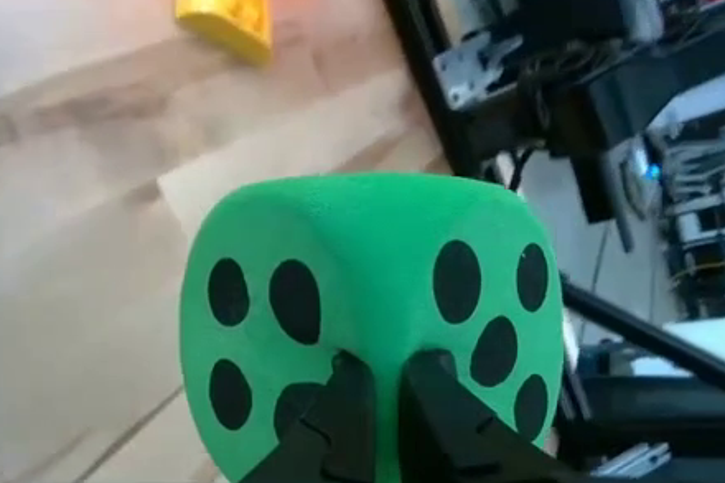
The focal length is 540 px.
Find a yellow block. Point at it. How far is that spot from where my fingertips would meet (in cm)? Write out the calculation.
Where the fingertips would meet: pixel (373, 373), depth ≈ 11.0 cm
Yellow block: pixel (223, 5), depth ≈ 27.8 cm
Forward = object depth - fingertip depth = 27.8 - 11.0 = 16.8 cm
Right of the fingertips ≈ -6.3 cm
Down from the fingertips ≈ -16.3 cm
Total distance = √(forward² + right² + down²) = √(16.8² + (-6.3)² + (-16.3)²) = 24.2 cm
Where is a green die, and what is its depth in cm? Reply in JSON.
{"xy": [379, 266], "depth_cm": 10.3}
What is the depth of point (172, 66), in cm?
26.9
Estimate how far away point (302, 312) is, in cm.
11.3
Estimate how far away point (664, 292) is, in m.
4.247
